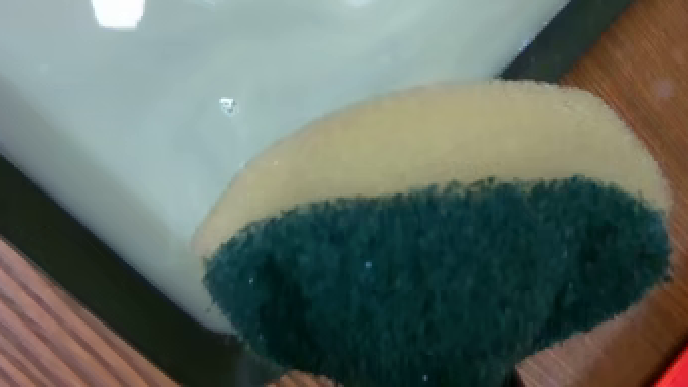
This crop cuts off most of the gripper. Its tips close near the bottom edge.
Measured at the fingertips, my distance to the sponge @ (437, 234) is 4 cm.
